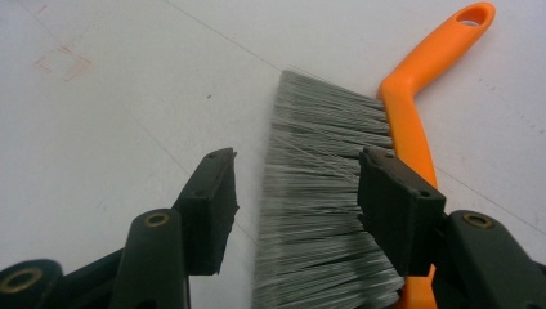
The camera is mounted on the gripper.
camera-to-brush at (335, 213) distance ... 14.0 centimetres
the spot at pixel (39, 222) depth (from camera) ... 15.3 centimetres
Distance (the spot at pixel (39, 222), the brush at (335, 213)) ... 16.0 centimetres
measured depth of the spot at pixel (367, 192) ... 9.1 centimetres
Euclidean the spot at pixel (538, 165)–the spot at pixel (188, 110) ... 19.8 centimetres
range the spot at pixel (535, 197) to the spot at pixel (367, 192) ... 10.6 centimetres
